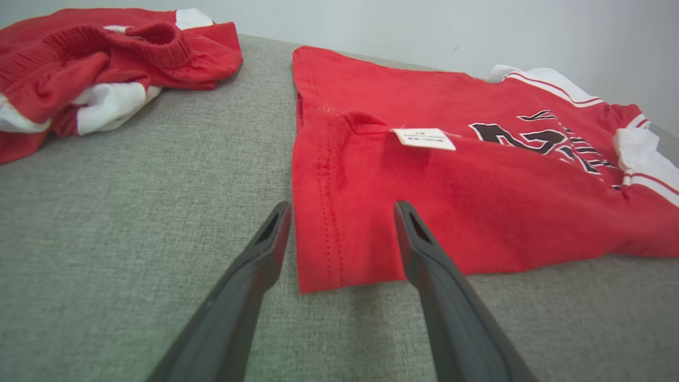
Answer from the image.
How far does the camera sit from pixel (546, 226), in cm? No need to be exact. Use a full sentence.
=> Measured from the camera, pixel (546, 226) is 13 cm away.
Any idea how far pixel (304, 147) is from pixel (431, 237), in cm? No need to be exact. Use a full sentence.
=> Measured in 3D, the distance from pixel (304, 147) to pixel (431, 237) is 8 cm.
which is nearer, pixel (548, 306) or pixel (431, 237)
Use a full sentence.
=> In this photo, of pixel (548, 306) and pixel (431, 237), the one closer to the camera is pixel (431, 237).
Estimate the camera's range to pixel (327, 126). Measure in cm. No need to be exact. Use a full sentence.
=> The distance between the lens and pixel (327, 126) is 14 cm.
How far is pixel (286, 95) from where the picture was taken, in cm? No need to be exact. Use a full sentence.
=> The range from the camera to pixel (286, 95) is 20 cm.
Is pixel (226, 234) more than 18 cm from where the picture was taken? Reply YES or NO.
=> NO
